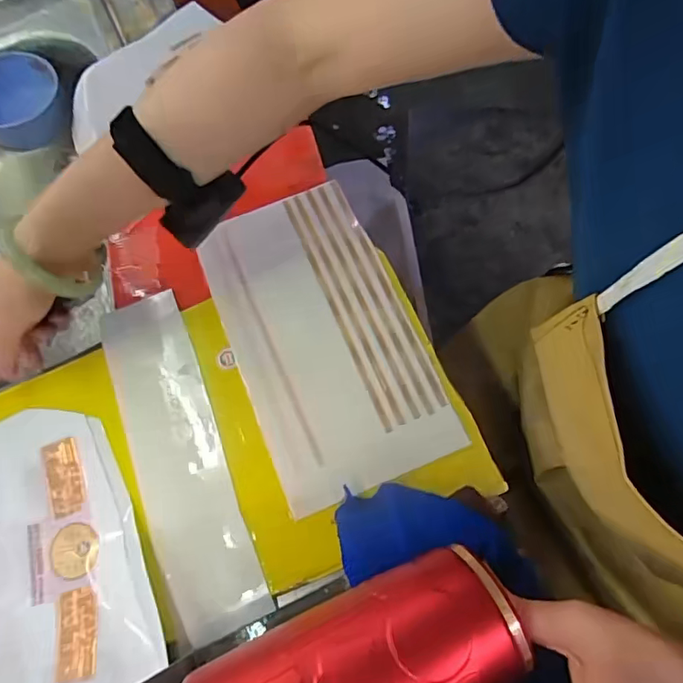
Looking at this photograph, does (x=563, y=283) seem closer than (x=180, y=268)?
No

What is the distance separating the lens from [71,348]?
0.509m

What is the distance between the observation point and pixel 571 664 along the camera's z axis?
0.791ft

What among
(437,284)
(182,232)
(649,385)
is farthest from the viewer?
(437,284)

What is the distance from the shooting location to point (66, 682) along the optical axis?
13.07 inches

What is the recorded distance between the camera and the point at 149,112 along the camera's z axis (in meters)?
0.325

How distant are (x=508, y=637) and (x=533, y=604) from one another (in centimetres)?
3.1

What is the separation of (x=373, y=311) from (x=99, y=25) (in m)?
0.506

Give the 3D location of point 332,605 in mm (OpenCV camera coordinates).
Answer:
(-5, 143, 264)

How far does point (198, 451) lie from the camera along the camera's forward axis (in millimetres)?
405

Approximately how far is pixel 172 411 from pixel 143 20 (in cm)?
48.3

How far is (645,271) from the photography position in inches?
8.17

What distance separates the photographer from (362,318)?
42.4cm

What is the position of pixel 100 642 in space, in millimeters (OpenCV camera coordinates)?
(-170, 213, 343)

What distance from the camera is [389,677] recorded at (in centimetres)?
23.2

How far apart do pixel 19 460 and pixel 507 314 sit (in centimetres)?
47.2

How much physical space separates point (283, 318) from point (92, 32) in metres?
0.464

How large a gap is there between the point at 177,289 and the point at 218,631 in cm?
27.7

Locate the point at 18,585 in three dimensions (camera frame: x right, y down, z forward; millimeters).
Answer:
(-243, 185, 368)

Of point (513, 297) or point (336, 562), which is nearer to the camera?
point (336, 562)

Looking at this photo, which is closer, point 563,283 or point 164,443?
point 164,443

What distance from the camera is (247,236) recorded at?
44.9 cm

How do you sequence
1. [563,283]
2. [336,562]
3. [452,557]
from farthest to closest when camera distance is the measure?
[563,283]
[336,562]
[452,557]
